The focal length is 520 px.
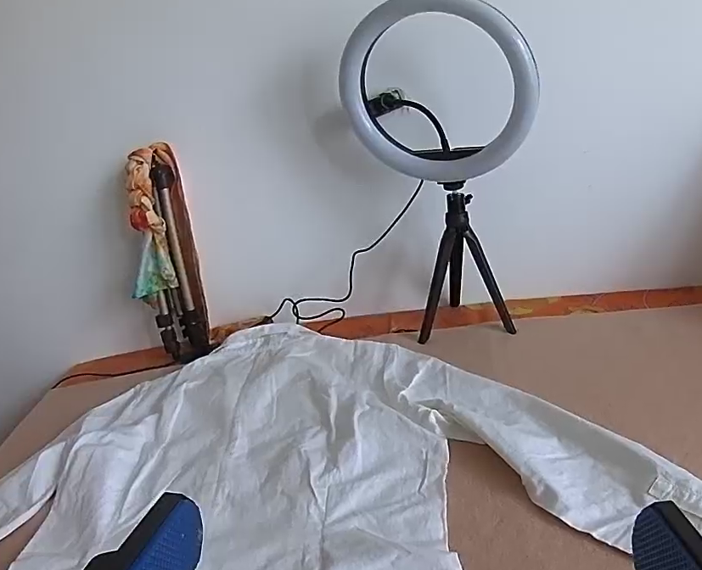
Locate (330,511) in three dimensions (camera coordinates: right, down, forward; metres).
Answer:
(-0.022, 0.204, 0.445)

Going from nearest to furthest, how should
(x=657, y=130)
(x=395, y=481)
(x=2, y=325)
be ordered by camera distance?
(x=395, y=481) < (x=657, y=130) < (x=2, y=325)

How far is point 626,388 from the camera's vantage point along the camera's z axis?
546 mm

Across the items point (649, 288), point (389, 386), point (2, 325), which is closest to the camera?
point (389, 386)

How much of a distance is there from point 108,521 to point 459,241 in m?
0.578

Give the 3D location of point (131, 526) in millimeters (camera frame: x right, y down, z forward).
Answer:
(-232, 236, 461)

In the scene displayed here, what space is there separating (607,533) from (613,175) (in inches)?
23.16

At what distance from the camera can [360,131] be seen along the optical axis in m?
0.687

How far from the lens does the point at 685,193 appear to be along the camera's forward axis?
749 mm

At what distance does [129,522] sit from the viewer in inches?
18.38

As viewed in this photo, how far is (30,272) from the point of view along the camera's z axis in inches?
34.00

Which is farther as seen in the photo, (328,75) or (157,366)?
(157,366)

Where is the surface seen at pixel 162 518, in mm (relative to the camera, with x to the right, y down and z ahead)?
(-41, 47, 97)

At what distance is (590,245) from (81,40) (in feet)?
2.975

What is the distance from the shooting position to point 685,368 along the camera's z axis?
56.2 centimetres

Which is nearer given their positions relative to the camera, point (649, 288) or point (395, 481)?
point (395, 481)

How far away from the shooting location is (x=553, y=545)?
363 millimetres

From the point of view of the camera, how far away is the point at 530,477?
429 mm

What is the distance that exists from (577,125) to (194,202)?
606 millimetres

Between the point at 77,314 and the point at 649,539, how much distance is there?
986 millimetres

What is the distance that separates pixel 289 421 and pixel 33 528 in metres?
0.343

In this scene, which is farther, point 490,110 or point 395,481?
point 490,110

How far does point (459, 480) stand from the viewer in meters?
0.458
